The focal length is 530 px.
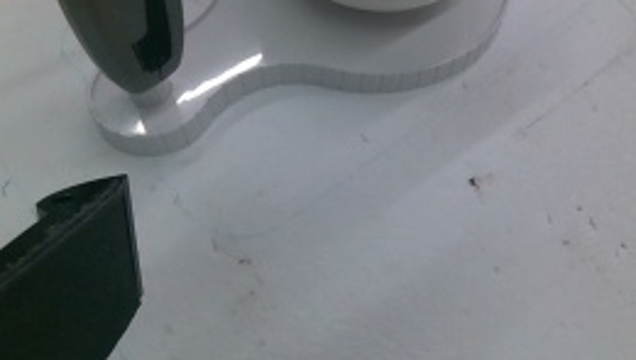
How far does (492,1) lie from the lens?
0.29 meters

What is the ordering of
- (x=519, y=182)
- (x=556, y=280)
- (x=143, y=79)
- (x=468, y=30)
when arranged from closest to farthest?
(x=143, y=79), (x=556, y=280), (x=519, y=182), (x=468, y=30)

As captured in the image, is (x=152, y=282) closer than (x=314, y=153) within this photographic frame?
Yes

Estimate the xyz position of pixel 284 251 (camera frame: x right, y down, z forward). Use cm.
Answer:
(-1.4, 3.1, 23.2)

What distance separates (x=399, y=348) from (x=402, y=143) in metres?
0.10

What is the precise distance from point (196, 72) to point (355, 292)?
13.1 centimetres

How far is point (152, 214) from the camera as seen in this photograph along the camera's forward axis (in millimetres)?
238

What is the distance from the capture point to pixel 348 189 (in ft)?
0.81

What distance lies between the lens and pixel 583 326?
22.1 cm

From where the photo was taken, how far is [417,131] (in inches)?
10.46

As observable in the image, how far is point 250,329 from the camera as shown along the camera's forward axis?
0.707ft

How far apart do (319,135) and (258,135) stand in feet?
0.10

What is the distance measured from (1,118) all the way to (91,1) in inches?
4.99

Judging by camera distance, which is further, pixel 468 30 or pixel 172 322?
pixel 468 30

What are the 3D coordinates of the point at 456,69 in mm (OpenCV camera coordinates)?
(74, -59, 280)

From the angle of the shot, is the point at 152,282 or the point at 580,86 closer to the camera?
the point at 152,282

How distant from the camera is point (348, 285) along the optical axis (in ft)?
0.74

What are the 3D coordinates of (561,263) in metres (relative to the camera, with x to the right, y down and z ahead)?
(0.109, 0.037, 0.234)

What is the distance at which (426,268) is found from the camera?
23.1 cm

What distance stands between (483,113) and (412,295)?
0.11 meters

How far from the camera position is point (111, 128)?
0.24 m

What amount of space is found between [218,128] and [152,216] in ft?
0.18

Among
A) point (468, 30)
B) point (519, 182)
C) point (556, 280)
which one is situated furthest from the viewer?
point (468, 30)
